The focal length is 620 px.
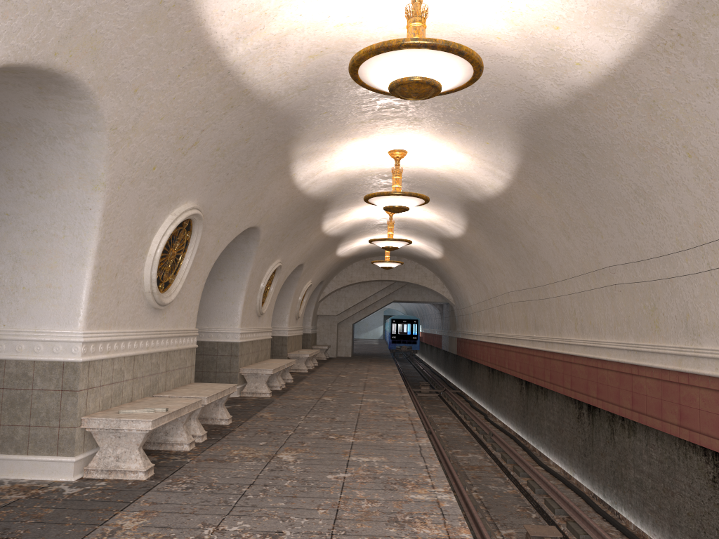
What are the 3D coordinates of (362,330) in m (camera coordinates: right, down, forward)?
(0.31, 6.05, 61.33)

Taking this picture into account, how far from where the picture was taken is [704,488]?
238 inches

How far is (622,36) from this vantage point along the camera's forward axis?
4723 millimetres

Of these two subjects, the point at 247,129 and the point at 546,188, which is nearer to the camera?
the point at 247,129

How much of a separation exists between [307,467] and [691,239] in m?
4.17

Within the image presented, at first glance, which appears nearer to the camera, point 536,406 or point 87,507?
point 87,507

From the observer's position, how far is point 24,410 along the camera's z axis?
5193 mm

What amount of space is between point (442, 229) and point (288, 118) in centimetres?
870

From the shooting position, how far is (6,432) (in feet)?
17.0

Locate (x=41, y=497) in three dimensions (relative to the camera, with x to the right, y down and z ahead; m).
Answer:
(-2.36, 1.69, 4.62)

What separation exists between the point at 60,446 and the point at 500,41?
5149mm

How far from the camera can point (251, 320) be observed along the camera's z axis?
1219 cm

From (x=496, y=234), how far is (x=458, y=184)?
6.22 feet

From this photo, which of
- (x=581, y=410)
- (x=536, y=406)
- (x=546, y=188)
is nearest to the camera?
(x=546, y=188)

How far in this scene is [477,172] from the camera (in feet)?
31.6

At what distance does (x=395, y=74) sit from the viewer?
14.8 feet

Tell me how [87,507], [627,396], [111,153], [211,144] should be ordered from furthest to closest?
1. [627,396]
2. [211,144]
3. [111,153]
4. [87,507]

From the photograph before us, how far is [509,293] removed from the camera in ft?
45.9

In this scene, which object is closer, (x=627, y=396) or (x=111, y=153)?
(x=111, y=153)

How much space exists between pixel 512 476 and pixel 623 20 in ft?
25.6

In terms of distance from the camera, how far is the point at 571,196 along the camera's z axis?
25.9 feet

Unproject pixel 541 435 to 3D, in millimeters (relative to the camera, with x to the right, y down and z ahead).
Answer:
(3509, 3211, 12039)

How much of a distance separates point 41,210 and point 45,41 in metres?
1.99
